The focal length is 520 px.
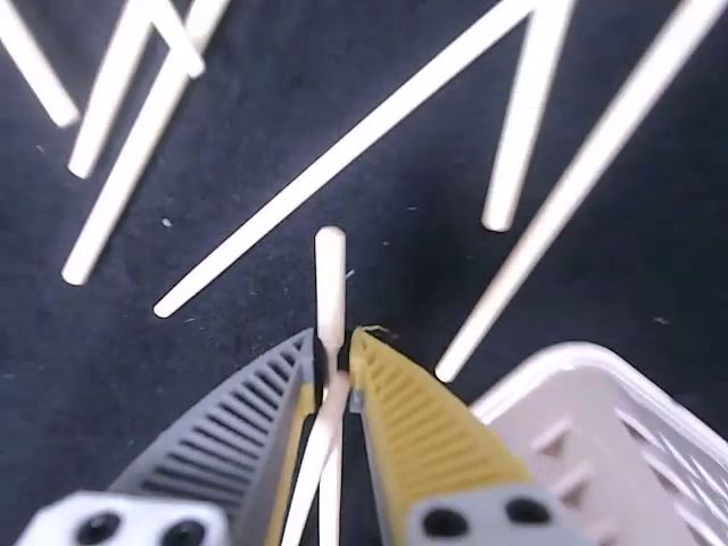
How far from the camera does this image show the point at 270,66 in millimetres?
118

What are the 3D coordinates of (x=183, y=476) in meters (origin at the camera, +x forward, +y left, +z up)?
(0.086, 0.028, -0.035)

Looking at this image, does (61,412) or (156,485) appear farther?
(61,412)

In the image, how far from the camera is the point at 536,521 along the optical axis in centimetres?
7.6

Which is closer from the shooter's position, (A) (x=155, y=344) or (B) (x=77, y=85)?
(B) (x=77, y=85)

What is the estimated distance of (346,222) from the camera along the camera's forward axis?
0.137 metres

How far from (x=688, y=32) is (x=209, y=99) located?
0.107 m

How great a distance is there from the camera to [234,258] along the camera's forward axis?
0.472ft

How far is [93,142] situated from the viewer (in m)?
0.128

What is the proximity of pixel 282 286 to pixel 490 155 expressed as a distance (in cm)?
6.7

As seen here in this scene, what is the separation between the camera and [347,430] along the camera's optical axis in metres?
0.176

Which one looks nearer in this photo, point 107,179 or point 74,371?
point 107,179

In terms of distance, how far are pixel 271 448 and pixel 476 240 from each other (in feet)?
0.251

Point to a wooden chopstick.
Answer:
[331,267]

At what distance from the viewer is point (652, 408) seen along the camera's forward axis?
15.6cm

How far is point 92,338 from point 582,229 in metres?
0.147

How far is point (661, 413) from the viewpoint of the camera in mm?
159

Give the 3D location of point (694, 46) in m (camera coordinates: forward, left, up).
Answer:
(0.112, -0.074, 0.048)
